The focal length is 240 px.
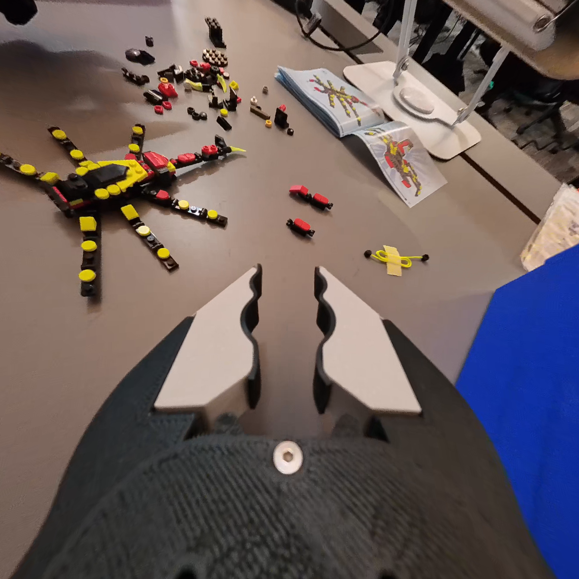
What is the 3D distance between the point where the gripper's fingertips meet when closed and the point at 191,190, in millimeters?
132

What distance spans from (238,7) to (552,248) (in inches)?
23.55

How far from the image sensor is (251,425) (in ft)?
0.501

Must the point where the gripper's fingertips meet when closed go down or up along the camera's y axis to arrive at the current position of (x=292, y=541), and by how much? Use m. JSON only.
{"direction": "down", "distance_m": 0.056}

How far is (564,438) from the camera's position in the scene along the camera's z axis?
0.347ft

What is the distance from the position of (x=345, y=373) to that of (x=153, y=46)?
1.396 ft

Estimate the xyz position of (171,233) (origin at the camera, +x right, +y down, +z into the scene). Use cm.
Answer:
(-9.4, -4.5, 19.5)

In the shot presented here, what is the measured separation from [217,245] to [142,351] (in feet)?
0.312

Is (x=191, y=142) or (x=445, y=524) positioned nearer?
(x=445, y=524)

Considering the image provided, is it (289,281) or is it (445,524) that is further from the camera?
(289,281)

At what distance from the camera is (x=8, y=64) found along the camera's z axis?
8.80 inches

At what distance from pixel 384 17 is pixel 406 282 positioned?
79.30 inches

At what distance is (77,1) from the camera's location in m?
0.290

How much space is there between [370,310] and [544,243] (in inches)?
15.60

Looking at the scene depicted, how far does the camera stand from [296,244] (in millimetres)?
223

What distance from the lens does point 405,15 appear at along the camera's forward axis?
33.7cm

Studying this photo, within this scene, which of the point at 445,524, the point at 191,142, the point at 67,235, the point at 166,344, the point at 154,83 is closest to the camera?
the point at 445,524

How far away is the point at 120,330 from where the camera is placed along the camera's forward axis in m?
0.156

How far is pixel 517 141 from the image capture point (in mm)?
2272

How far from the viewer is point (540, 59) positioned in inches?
9.47

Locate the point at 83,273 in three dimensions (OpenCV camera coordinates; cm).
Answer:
(-13.0, -1.0, 15.3)

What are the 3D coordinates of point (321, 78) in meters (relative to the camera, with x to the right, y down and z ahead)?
(0.046, -0.309, 0.356)

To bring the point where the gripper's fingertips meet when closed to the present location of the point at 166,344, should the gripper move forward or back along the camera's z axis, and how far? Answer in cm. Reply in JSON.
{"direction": "back", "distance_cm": 7.2}

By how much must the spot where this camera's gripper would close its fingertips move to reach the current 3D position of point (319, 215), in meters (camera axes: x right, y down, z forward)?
(0.030, -0.061, 0.094)

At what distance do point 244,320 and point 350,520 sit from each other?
64 millimetres

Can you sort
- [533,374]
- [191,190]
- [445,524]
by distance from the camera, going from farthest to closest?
[191,190] → [533,374] → [445,524]

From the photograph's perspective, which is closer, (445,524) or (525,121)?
(445,524)
